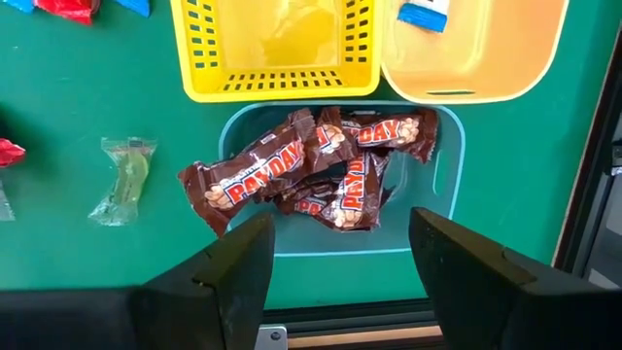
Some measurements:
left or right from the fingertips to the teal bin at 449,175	Right.
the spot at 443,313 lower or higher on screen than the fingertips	Lower.
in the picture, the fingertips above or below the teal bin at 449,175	Below.
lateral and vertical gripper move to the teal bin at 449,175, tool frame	Right 85 mm, down 21 mm.
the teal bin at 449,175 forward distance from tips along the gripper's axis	108 mm.
